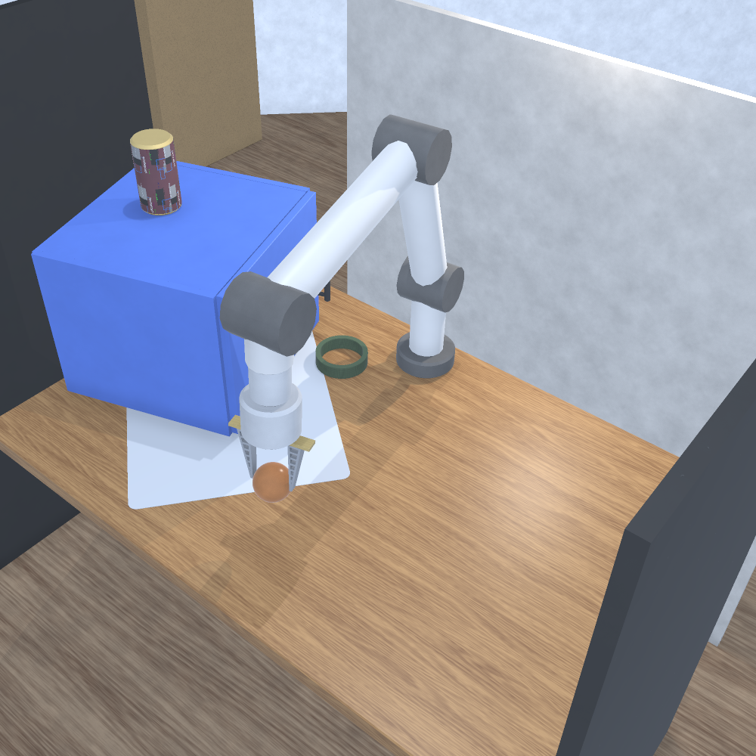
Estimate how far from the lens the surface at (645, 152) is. 1.52m
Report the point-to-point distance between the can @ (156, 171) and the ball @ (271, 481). 0.53m
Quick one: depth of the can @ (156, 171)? 1.41m
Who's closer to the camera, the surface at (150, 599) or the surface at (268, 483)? The surface at (268, 483)
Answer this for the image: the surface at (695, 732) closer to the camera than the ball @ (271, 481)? No
